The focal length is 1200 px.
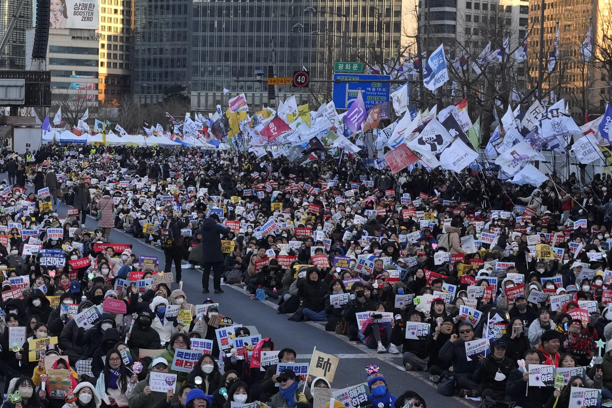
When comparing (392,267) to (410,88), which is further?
(410,88)

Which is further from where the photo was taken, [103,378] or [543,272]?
[543,272]

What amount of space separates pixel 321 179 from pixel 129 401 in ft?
113

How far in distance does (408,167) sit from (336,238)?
56.9 feet

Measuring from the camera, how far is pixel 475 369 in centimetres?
1732

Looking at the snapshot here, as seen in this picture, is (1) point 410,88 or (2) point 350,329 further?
(1) point 410,88

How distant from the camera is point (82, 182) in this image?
144ft

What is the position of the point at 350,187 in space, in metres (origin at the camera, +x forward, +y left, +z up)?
(44.79, -1.61, 0.59)

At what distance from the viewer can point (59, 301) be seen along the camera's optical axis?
18.9 m

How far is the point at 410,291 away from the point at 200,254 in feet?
21.4

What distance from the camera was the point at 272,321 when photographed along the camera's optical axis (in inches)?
919

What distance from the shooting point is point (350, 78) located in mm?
43019

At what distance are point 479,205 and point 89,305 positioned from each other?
2406cm

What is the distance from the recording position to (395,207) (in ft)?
117

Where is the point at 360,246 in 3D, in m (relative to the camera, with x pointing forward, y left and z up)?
(26.64, -1.20, -0.93)

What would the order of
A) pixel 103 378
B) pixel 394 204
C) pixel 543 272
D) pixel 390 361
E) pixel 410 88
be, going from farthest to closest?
pixel 410 88, pixel 394 204, pixel 543 272, pixel 390 361, pixel 103 378

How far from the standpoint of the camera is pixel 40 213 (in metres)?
32.4

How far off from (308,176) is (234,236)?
20.7 m

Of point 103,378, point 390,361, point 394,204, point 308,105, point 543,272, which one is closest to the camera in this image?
point 103,378

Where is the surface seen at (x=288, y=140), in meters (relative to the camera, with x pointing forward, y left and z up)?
(54.24, 0.78, 2.83)

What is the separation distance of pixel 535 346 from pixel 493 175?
2807 centimetres

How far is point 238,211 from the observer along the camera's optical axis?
34.8 meters

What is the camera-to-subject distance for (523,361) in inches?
611
